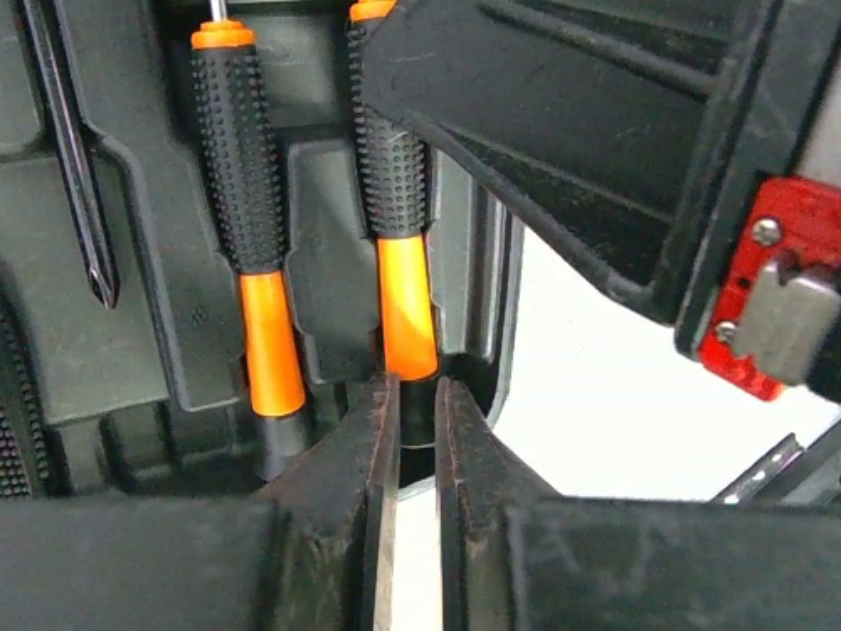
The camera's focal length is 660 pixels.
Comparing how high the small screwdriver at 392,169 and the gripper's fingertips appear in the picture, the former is higher.
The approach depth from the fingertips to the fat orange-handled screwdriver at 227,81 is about 2.0 cm.
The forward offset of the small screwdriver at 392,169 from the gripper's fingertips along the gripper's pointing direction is 1.8 cm.
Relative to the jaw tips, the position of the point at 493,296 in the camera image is higher.
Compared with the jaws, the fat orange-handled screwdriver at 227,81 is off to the left.
